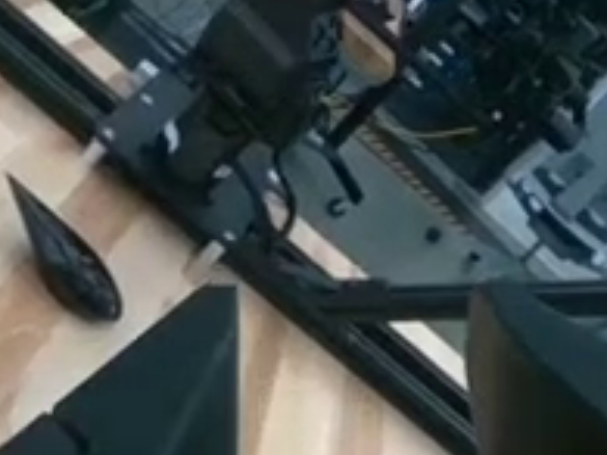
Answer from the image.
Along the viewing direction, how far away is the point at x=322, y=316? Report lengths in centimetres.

73.2

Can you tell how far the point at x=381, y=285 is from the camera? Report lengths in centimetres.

73.1

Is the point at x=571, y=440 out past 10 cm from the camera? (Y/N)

N

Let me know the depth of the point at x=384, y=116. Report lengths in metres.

3.656

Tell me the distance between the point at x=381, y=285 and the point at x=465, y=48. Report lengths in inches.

84.7

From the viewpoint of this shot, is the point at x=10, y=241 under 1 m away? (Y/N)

Y

